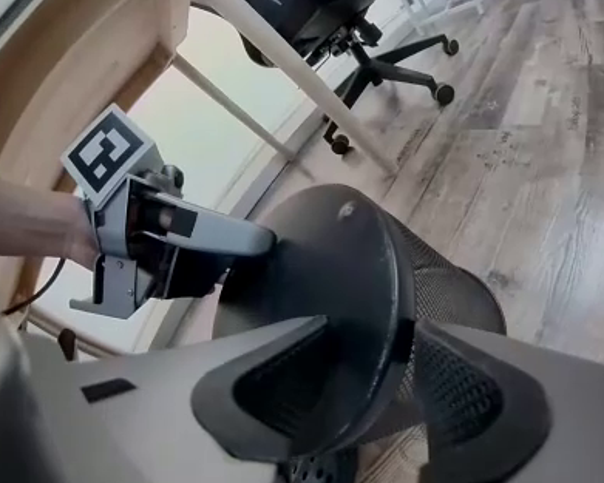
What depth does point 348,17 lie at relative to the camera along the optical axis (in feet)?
1.617

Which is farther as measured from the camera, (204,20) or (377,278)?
(204,20)

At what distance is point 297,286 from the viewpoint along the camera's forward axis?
0.133m

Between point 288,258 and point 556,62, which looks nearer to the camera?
point 288,258

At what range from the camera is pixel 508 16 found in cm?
46.5

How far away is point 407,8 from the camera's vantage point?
0.848 metres

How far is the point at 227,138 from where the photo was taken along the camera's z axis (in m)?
1.323

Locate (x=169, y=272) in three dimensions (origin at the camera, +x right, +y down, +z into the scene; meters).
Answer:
(-0.118, 0.028, 0.208)

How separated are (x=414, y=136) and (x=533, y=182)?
0.357 metres

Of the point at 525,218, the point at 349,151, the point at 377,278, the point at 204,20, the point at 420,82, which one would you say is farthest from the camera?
the point at 204,20

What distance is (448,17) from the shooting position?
84.4cm

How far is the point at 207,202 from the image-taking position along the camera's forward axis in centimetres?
137.0

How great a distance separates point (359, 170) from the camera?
2.163ft

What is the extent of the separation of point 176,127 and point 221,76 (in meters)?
0.375

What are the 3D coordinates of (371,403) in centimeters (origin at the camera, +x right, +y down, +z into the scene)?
(2.5, 6.8, 8.6)

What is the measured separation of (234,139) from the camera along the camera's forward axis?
1.339 m

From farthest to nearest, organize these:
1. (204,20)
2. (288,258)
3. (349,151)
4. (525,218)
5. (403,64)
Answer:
(204,20) → (403,64) → (349,151) → (525,218) → (288,258)

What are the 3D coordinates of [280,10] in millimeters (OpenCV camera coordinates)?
(-156, -911, 709)

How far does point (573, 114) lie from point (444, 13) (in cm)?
113.2

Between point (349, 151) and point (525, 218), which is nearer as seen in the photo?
point (525, 218)

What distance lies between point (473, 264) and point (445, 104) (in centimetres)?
50.5

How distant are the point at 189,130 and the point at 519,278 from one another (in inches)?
59.50

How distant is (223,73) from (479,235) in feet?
4.872
